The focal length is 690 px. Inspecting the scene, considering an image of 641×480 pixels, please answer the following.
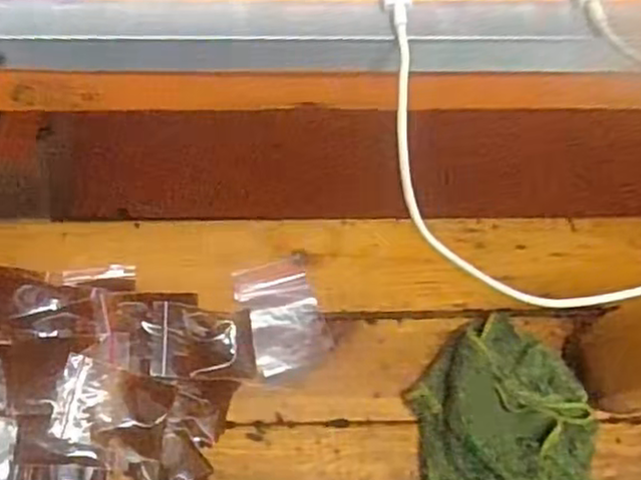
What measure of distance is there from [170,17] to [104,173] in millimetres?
470

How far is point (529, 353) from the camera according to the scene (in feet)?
2.097

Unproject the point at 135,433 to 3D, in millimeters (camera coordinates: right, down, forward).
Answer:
(-157, 162, 558)

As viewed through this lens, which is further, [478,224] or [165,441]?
[478,224]

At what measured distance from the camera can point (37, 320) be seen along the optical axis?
57.4cm

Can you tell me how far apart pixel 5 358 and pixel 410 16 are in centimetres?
43.4

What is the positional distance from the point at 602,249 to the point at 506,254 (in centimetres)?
8.3

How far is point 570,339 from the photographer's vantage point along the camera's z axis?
2.235ft

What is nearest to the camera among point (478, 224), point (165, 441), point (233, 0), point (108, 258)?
point (233, 0)

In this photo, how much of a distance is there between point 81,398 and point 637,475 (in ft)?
1.572

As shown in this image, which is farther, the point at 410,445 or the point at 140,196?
the point at 140,196

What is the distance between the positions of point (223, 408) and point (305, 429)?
74 millimetres

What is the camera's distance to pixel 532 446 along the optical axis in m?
0.610

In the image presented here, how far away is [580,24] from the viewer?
0.320m

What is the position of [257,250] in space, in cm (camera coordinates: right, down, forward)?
(-6.5, 1.0, 66.0)

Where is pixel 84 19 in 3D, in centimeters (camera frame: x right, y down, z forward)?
(-10.3, -9.5, 28.5)

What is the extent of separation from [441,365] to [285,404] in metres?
0.142

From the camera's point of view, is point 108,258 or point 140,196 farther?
point 140,196

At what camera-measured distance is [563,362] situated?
25.71 inches

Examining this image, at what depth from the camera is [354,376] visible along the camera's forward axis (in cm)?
63.7

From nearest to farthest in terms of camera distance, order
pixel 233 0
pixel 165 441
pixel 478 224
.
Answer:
pixel 233 0 → pixel 165 441 → pixel 478 224

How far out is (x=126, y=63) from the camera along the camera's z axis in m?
0.305

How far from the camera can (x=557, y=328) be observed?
0.691 m
